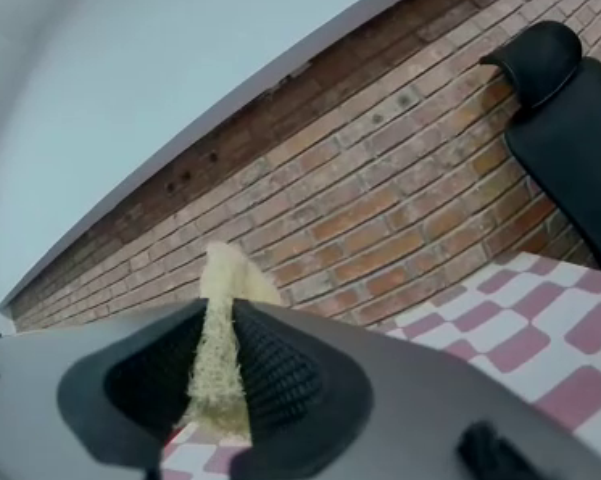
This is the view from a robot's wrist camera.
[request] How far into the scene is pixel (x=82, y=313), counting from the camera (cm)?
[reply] 90.8 centimetres
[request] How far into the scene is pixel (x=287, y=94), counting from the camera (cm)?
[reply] 62.3 centimetres
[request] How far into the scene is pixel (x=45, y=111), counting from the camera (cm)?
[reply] 68.5 centimetres
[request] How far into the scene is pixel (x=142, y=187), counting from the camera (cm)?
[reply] 75.7 centimetres
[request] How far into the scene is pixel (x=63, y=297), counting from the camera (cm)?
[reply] 94.3 centimetres
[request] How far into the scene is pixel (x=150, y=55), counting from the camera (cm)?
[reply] 54.0 centimetres
